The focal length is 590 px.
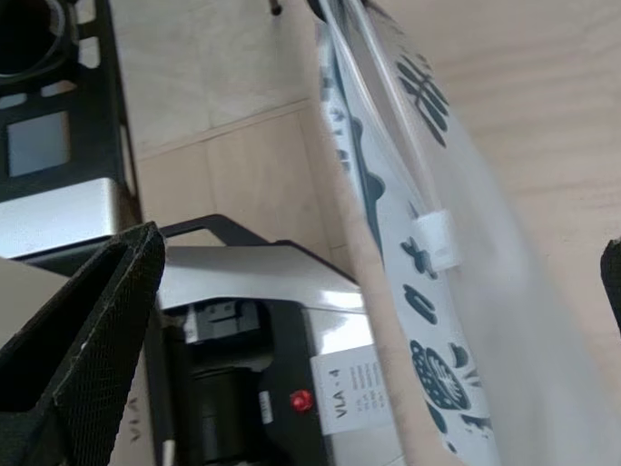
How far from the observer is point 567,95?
261 mm

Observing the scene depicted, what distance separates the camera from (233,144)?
1223 millimetres

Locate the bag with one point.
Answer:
(441,375)

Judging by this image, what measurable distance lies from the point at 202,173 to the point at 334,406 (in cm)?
63.8

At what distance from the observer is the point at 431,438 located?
23.9 centimetres

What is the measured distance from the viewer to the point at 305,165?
1.166 m

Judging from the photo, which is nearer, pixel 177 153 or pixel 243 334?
pixel 243 334

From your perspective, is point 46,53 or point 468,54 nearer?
point 468,54

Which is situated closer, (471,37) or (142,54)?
(471,37)

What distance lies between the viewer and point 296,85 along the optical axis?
1.234 meters

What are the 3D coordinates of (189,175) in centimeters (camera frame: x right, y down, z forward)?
(-24.9, -11.7, 123.2)

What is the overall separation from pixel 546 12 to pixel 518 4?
1.3cm

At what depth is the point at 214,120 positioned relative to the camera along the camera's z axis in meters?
1.254

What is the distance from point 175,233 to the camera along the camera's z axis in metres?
0.922

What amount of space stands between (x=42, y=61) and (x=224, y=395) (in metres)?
0.505

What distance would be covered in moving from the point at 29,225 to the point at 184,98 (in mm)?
844

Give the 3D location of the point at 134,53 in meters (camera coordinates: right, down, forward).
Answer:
(-0.397, -0.406, 1.369)

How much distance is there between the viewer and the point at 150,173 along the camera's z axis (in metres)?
1.266
